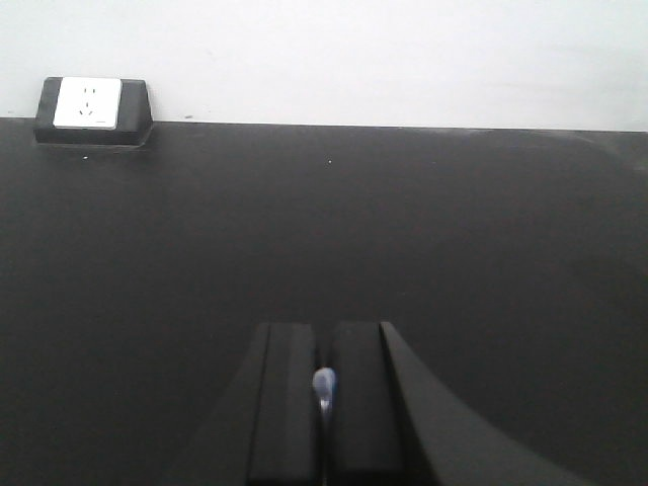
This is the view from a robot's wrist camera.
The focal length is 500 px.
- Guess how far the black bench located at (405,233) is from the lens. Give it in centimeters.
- That's 58.1 cm.
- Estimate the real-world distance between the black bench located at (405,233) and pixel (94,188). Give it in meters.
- Approximately 0.388 m.
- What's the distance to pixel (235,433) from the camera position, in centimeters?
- It's roughly 7.8 cm from the lens.
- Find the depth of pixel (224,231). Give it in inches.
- Its depth is about 22.3 in.
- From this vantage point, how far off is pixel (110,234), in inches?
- Depth: 21.7 in.
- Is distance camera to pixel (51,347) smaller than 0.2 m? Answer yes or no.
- no
